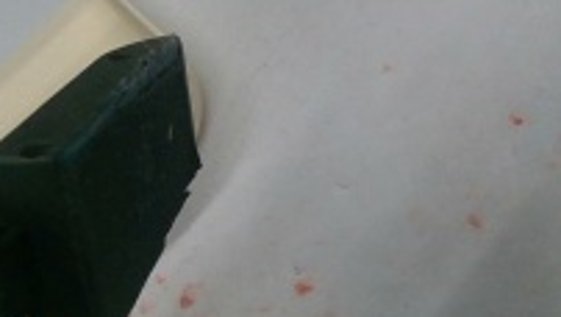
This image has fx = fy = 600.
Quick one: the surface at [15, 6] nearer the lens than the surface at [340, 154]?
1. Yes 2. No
2
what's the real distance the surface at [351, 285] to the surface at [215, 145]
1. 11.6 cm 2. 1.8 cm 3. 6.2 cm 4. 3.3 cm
3
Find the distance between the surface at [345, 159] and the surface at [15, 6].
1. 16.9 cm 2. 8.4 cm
1
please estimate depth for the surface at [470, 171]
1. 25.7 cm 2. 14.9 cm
2
